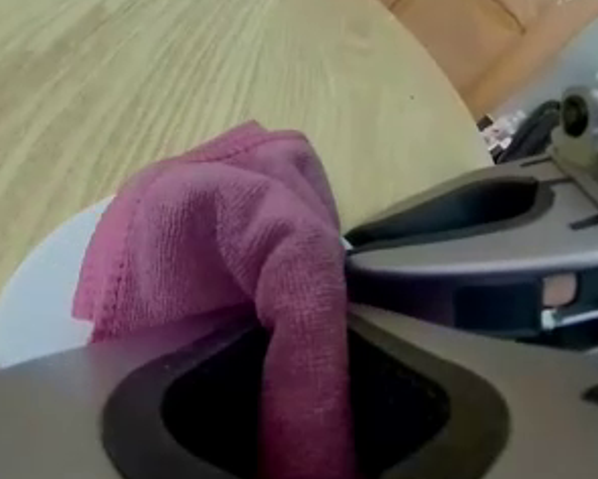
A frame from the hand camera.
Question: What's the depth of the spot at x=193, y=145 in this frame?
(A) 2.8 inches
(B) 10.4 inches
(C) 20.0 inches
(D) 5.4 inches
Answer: D

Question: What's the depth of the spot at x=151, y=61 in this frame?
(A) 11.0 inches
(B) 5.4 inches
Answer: B

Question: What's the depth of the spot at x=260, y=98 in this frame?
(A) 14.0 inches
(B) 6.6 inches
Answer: B

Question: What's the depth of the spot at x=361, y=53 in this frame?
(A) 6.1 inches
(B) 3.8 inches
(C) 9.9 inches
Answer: C

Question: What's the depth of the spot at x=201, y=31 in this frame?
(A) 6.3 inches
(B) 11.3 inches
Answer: A

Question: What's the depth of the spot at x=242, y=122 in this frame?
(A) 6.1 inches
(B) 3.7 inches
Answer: A

